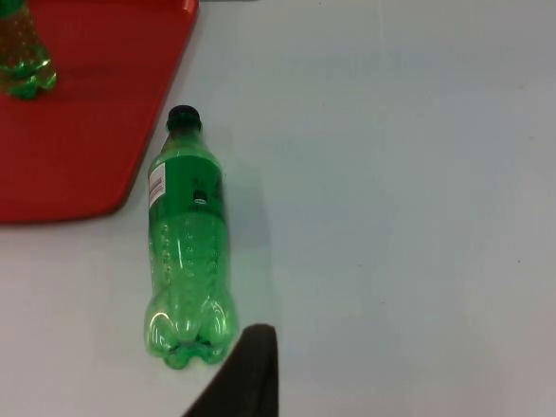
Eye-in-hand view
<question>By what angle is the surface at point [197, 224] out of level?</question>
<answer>25°.</answer>
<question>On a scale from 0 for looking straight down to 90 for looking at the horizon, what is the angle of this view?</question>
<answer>40°.</answer>
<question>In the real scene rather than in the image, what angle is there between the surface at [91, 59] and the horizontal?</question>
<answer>0°.</answer>
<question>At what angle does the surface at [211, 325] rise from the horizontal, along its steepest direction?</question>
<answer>50°.</answer>
